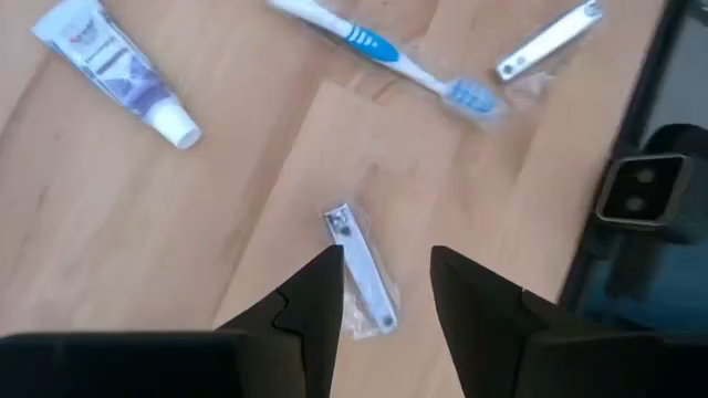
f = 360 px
Is the gripper's right side, from the camera's view, the side facing the tube?
no
Ignoring the half of the frame that the tube is in, which half remains to look at, right or left?
right
